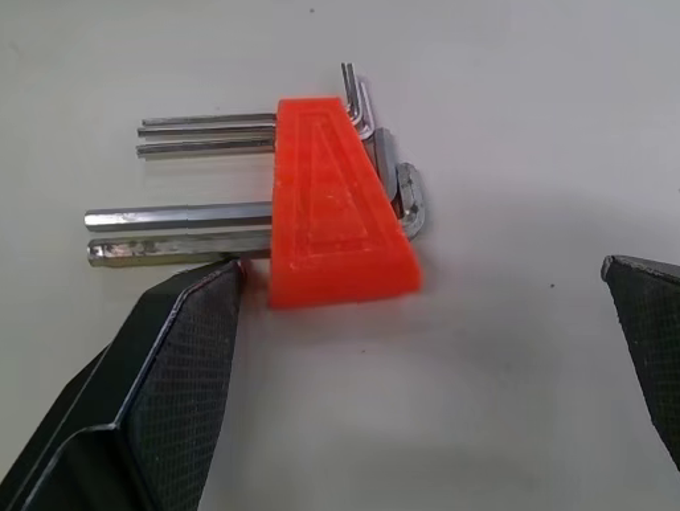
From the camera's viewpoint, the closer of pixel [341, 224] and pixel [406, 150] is pixel [341, 224].
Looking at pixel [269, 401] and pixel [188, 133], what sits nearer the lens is pixel [269, 401].
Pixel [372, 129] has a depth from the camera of 12.9 centimetres.
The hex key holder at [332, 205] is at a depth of 10.6 centimetres.
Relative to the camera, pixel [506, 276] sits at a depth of 11.7 centimetres.
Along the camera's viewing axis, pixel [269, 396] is 10.1 centimetres out.
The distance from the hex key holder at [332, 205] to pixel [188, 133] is 4.3 centimetres.
